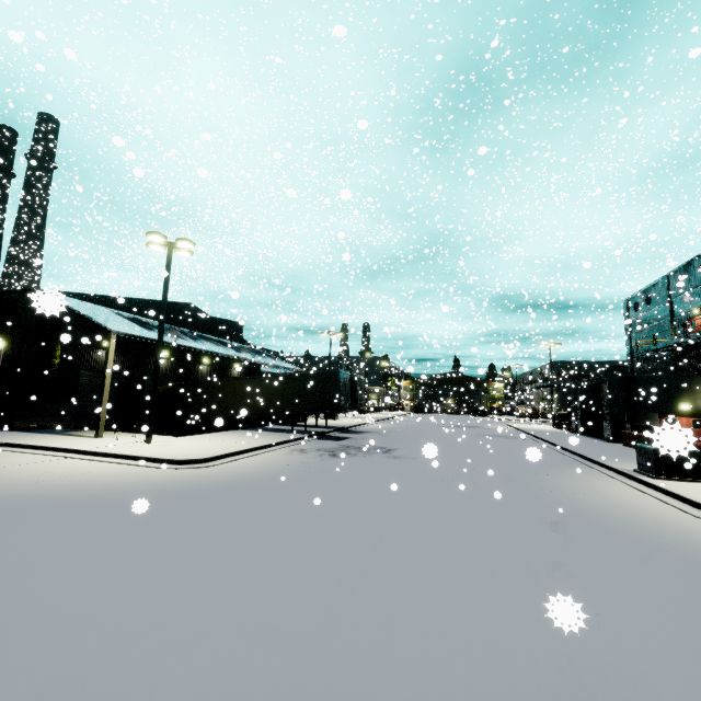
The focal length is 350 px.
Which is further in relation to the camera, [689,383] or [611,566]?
[689,383]

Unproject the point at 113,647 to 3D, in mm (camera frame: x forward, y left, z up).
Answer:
(3660, 2476, -3105)

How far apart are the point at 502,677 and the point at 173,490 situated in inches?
352

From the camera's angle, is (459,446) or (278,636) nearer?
(278,636)

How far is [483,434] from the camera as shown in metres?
31.3

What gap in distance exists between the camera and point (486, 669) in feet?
11.7

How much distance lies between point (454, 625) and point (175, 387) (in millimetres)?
26366

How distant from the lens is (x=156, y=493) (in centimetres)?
932

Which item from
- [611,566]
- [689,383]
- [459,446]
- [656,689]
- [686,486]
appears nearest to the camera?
[656,689]

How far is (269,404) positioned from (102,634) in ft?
66.4

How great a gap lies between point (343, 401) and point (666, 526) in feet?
55.6

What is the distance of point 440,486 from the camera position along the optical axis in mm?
11242

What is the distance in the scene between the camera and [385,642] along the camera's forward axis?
3.90m

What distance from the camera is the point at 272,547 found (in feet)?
20.6

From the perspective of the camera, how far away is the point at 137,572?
5203mm

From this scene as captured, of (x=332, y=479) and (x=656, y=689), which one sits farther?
(x=332, y=479)

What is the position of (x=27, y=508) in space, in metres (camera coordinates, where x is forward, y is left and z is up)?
(7.77, 7.15, -3.51)

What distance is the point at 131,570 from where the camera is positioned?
526 centimetres

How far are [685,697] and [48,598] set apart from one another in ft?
23.4

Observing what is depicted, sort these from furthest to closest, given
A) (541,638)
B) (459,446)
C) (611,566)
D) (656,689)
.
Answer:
(459,446)
(611,566)
(541,638)
(656,689)

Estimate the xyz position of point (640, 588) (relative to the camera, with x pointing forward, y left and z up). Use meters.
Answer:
(5.32, -4.39, -3.61)

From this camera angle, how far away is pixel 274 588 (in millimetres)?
4910

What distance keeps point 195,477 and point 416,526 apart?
24.4 ft
